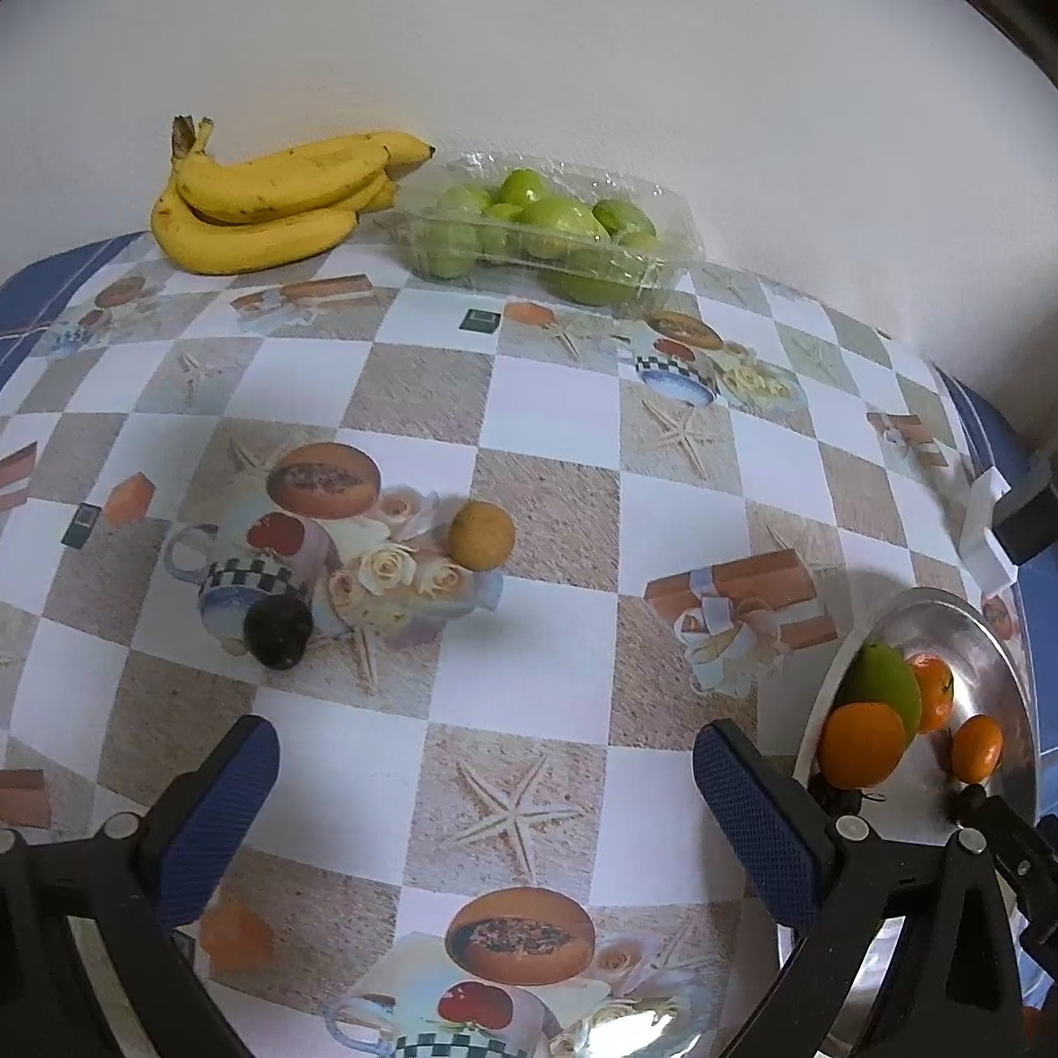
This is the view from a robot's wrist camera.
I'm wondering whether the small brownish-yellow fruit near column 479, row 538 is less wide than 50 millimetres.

yes

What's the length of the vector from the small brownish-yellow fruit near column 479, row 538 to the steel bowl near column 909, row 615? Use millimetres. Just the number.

210

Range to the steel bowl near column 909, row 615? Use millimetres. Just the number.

175

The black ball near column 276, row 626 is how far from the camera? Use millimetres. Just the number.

165

